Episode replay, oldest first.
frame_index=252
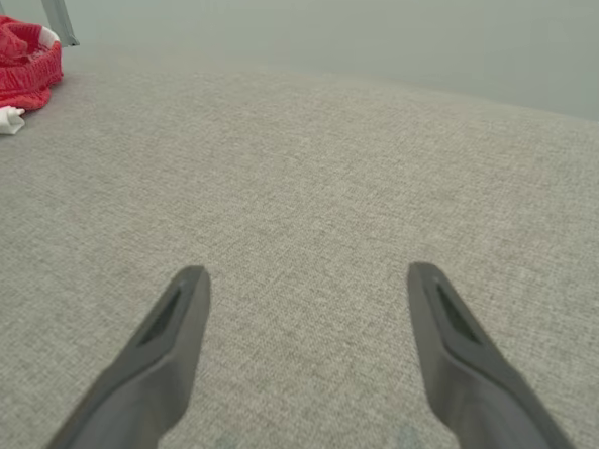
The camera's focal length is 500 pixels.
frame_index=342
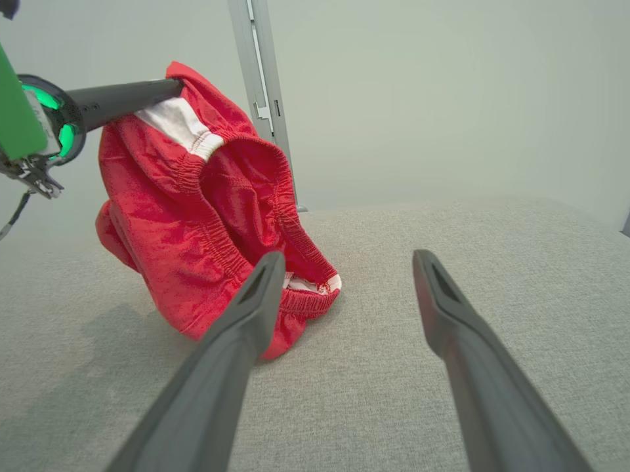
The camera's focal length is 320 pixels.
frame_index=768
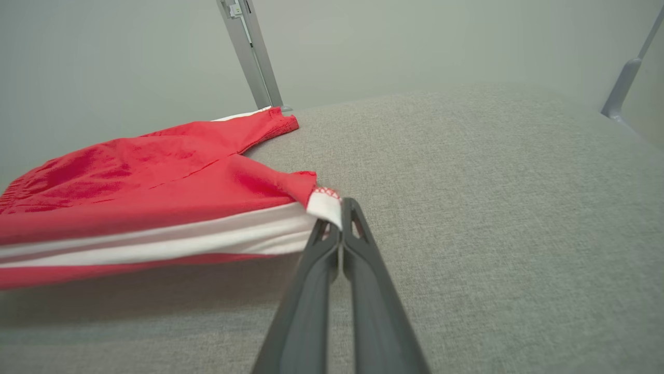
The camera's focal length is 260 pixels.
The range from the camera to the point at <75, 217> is 0.13 m.
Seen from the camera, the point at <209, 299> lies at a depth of 0.17 m.
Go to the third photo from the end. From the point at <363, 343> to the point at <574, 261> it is 0.09 m.
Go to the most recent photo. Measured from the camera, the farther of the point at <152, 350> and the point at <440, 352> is the point at <152, 350>.
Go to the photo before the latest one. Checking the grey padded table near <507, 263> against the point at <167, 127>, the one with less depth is the point at <167, 127>.
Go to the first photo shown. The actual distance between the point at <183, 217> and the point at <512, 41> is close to 0.52 m.
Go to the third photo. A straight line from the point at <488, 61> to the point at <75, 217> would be 0.80 m long.
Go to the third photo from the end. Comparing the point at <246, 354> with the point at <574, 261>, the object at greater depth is the point at <574, 261>.
